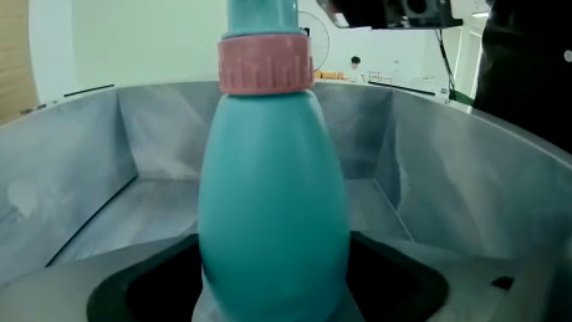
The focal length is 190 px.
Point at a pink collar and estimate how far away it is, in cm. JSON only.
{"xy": [264, 66], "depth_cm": 5.3}
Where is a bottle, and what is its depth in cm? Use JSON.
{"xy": [275, 211], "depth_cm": 5.6}
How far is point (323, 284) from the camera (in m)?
0.064
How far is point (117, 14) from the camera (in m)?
0.539
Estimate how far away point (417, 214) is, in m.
0.156
